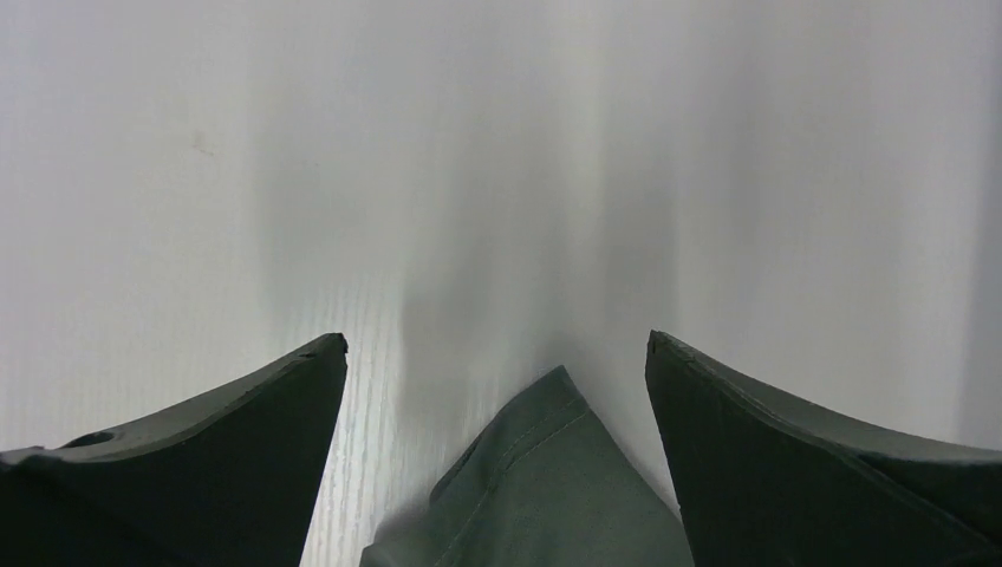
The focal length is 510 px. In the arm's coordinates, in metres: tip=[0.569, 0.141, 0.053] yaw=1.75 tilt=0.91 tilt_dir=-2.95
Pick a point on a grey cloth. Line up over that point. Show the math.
Grey cloth: at (544, 501)
Where the gripper would land: (497, 336)
Offset right in the picture ≈ 0.017 m
Offset up in the picture ≈ -0.060 m
Picture right, in the arm's axes = (cos(yaw), sin(yaw)) = (cos(1.75), sin(1.75)) = (-0.178, 0.984)
Picture up, in the arm's axes = (-sin(yaw), cos(yaw)) = (-0.984, -0.178)
Move = offset right · picture right + offset up · picture up = 0.017 · (-0.178, 0.984) + (-0.060) · (-0.984, -0.178) = (0.056, 0.027) m
New position = tip + move = (0.569, 0.141) + (0.056, 0.027) = (0.625, 0.168) m
Distance to move = √(0.056² + 0.027²) = 0.062 m
Lined up before the move (within 0.02 m)? 0.062 ≥ 0.02, so no
